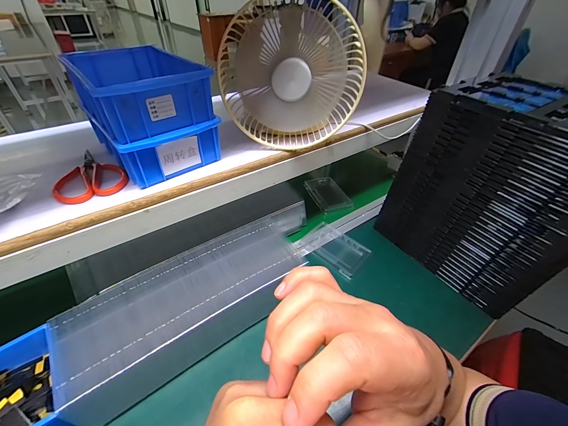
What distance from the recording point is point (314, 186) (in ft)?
2.380

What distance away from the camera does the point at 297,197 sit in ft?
1.903

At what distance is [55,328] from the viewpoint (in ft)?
1.130

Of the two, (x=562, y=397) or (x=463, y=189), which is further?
(x=562, y=397)

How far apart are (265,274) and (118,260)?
0.239 meters

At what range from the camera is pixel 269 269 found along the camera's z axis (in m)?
0.420

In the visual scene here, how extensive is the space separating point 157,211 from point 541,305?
1775 millimetres

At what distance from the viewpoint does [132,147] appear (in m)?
0.302

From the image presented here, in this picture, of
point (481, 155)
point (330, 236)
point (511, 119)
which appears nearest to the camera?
point (511, 119)

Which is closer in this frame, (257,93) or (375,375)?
(375,375)

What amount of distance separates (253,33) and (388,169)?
0.556m

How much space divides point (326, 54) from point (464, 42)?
36.0cm

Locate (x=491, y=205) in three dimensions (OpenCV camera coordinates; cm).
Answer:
(31.6, -1.1, 40.6)

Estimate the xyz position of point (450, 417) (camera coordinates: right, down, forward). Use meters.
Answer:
(0.171, 0.210, 0.274)

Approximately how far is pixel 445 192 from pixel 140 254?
526 mm

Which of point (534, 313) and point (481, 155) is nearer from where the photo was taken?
point (481, 155)

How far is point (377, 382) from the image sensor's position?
0.373ft

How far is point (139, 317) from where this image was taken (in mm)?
357

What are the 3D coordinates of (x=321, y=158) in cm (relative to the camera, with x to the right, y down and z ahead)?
(6.9, -9.9, 48.4)

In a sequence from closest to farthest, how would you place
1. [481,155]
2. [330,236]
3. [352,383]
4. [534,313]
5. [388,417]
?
[352,383], [388,417], [481,155], [330,236], [534,313]

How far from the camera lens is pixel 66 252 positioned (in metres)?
0.307

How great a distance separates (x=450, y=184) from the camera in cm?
45.0

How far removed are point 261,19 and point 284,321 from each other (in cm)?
38.2
